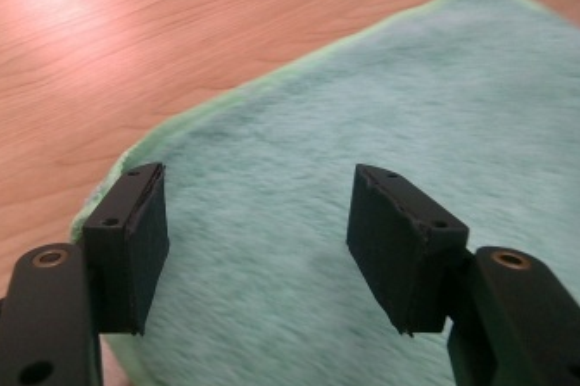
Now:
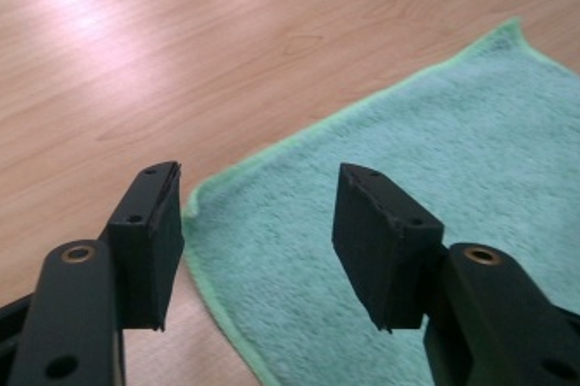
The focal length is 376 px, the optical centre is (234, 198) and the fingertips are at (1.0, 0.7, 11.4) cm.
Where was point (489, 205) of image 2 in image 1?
[475, 185]
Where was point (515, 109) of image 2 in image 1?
[503, 65]
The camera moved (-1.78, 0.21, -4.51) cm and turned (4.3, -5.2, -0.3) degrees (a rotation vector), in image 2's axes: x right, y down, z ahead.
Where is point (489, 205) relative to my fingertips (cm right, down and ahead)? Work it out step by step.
Match in image 1: (475, 185)
Lens distortion: small
With the camera's turn undone = (475, 185) rotated by (-4.3, 5.2, 0.3) degrees = (526, 215)
Disparity in x = 526 - 489 = 37 px
Pixels from centre = 526 - 234 = 292 px
Depth = (focal length * move right - pixels from centre * move ahead) / disparity = (376 * (-1.78) - 292 * (-4.51)) / 37 = (-669.28 - (-1316.92)) / 37 = 647.64 / 37 = 17.5 cm
Right of the camera = (x - centre x) * depth / focal length = (489 - 234) * 17.5 / 376 = 11.9 cm
Down from the camera = (y - centre y) * depth / focal length = (205 - 198) * 17.5 / 376 = 0.3 cm
Offset = (right, down, depth) - fingertips = (11.9, 0.3, 17.5) - (1.0, 0.7, 11.4) = (10.9, -0.4, 6.1) cm
Is that point where the fingertips would close? no
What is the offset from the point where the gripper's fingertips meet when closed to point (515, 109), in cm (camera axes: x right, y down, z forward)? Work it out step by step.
Match in image 1: (503, 65)
Lens distortion: small
With the camera's turn undone = (503, 65) rotated by (-4.3, 5.2, 0.3) degrees = (551, 89)
Disparity in x = 551 - 515 = 36 px
Pixels from centre = 551 - 234 = 317 px
Depth = (focal length * move right - pixels from centre * move ahead) / disparity = (376 * (-1.78) - 317 * (-4.51)) / 36 = (-669.28 - (-1429.67)) / 36 = 760.39 / 36 = 21.1 cm
Right of the camera ≈ 15.9 cm
Down from the camera ≈ -5.1 cm
Offset = (right, down, depth) - fingertips = (15.9, -5.1, 21.1) - (1.0, 0.7, 11.4) = (14.9, -5.8, 9.7) cm
Is that point where the fingertips would close? no
